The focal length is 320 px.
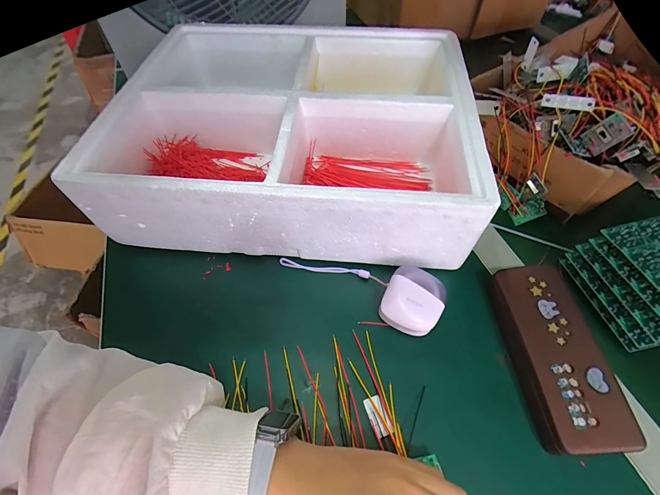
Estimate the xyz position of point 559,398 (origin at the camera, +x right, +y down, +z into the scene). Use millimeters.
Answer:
(176, 116, 247)

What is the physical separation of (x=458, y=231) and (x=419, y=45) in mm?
289

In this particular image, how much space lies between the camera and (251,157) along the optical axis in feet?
1.42

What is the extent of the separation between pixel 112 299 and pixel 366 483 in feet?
1.06

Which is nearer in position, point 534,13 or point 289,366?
point 289,366

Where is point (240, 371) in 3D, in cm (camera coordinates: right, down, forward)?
(-8.2, 11.3, 29.4)

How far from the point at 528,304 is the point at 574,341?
43mm

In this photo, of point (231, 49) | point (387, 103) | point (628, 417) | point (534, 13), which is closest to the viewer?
point (628, 417)

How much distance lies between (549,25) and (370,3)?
0.42m

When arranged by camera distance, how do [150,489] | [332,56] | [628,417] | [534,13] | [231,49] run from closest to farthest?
[150,489] → [628,417] → [332,56] → [231,49] → [534,13]

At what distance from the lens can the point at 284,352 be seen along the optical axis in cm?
30.1

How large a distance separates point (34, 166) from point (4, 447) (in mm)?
1981

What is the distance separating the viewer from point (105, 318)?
35.1 centimetres

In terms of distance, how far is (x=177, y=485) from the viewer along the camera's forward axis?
7.95 inches

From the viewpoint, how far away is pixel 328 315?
320 mm

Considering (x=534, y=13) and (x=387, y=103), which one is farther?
(x=534, y=13)

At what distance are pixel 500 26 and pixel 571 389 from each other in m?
0.69

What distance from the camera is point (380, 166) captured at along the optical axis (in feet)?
1.33

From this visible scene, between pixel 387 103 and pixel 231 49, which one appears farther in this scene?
pixel 231 49

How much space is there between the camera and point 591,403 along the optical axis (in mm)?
242

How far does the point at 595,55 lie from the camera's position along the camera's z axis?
0.56m

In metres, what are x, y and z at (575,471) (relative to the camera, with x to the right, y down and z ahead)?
(0.187, 0.171, 0.245)

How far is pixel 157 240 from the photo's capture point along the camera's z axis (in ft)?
1.16
